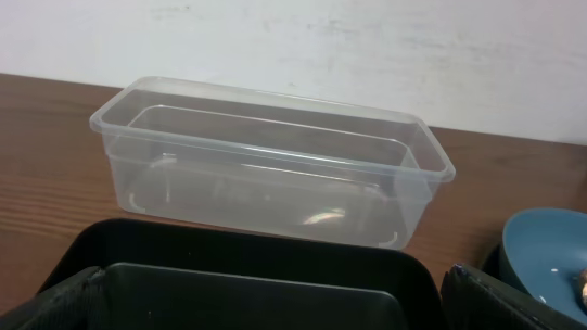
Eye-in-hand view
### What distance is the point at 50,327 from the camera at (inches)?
2.7

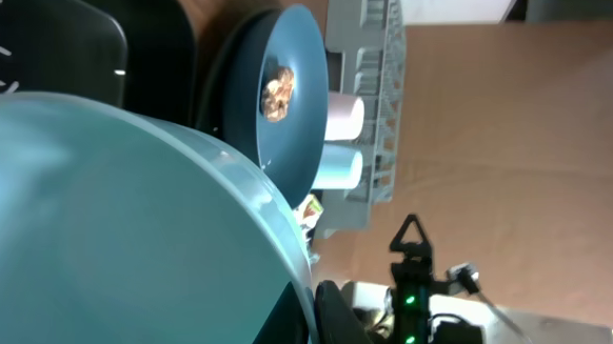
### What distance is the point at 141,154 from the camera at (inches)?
4.5

